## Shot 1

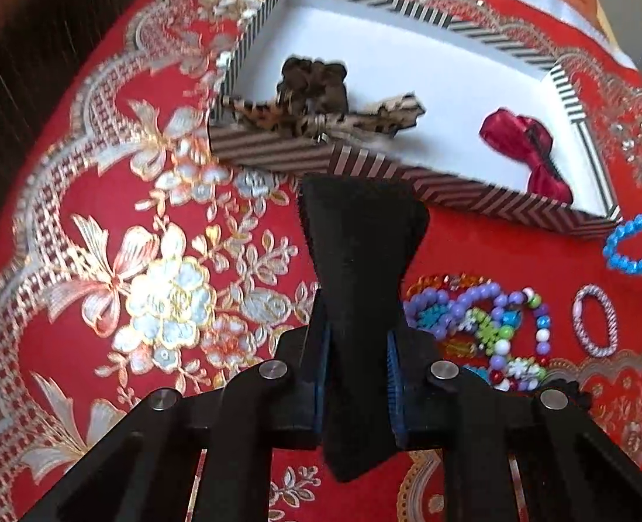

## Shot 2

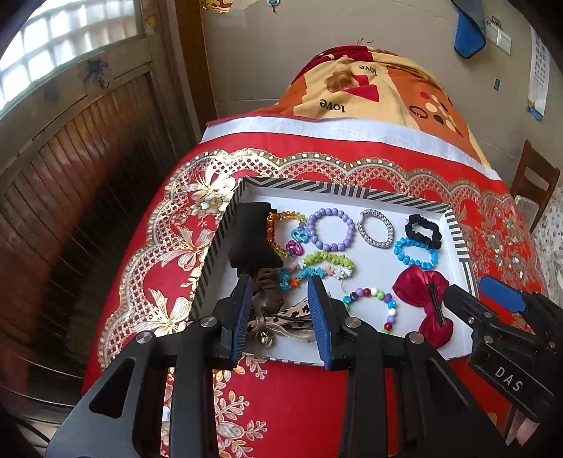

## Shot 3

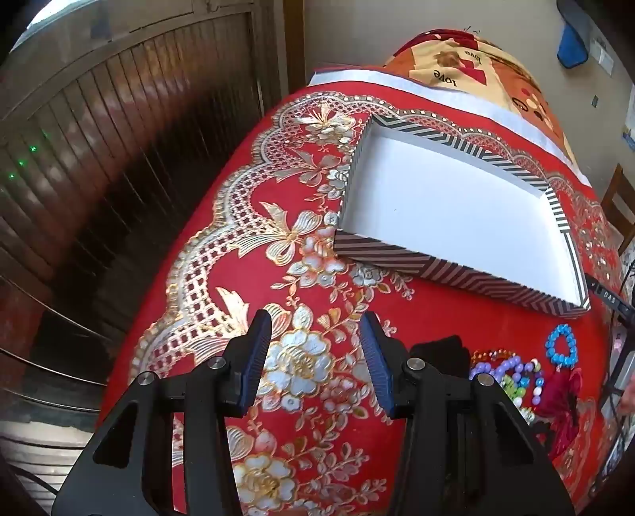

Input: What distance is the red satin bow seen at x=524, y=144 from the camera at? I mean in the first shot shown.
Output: 0.265 m.
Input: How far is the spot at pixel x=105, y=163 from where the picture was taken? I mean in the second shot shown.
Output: 0.314 m.
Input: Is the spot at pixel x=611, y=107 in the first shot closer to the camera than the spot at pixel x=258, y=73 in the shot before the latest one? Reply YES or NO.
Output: YES.
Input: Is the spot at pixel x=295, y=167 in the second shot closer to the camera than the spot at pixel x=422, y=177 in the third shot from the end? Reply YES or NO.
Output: NO.
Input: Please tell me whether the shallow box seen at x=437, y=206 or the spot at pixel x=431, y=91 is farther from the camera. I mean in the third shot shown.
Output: The spot at pixel x=431, y=91.
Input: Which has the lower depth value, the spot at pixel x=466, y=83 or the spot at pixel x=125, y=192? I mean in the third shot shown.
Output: The spot at pixel x=125, y=192.
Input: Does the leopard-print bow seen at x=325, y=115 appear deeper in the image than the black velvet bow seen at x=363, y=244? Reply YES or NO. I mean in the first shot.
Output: YES.
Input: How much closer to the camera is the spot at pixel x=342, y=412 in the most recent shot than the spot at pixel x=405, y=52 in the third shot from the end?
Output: 0.154 m.
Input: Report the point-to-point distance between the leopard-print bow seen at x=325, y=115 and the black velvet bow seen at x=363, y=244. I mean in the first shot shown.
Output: 0.142 m.
